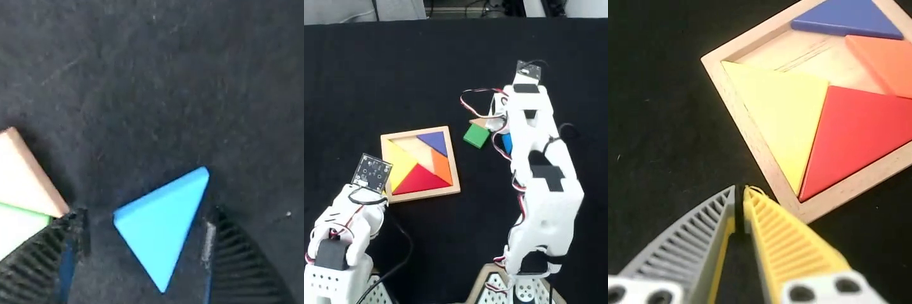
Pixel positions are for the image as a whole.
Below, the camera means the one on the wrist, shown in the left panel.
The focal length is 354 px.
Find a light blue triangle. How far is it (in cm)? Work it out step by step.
Position in the image: (164, 219)
Edges: (124, 206), (188, 231)
Size in pixels = √((188 - 124)² + (231 - 206)²) = 69 px
Actual size ≈ 2.3 cm
Depth = focal length × actual size / size in pixels = 354 × 2.3 / 69 = 11.8 cm
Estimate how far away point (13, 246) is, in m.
0.13
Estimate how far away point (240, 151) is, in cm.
11.4
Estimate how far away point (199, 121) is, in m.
0.11
